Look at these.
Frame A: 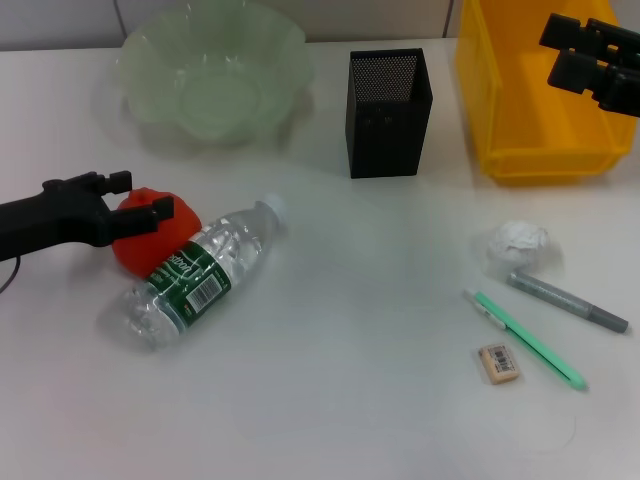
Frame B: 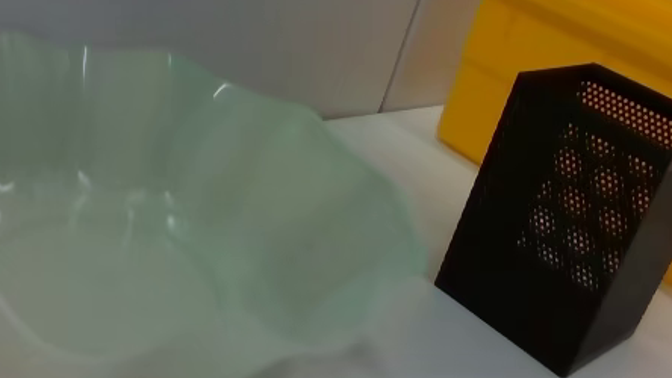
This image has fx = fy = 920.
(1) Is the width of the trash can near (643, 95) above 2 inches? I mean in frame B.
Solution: Yes
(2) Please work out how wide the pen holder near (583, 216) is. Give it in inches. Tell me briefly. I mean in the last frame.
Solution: Looks like 3.7 inches.
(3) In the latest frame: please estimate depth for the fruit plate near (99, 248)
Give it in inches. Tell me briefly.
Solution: Around 14.6 inches.
